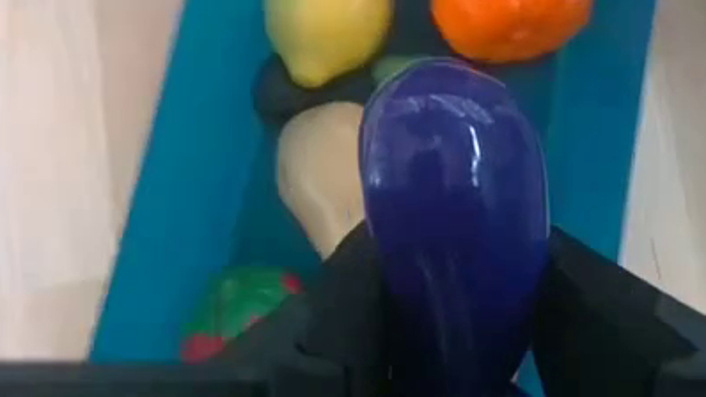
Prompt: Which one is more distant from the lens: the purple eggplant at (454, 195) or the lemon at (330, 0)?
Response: the lemon

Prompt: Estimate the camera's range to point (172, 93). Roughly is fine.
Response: roughly 16 centimeters

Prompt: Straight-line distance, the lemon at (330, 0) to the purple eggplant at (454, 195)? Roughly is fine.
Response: roughly 12 centimeters

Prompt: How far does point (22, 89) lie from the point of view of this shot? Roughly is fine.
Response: roughly 23 centimeters

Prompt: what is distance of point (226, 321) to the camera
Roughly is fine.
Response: roughly 18 centimeters

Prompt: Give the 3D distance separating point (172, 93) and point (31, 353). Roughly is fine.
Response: roughly 13 centimeters

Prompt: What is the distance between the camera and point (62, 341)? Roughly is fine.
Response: roughly 22 centimeters

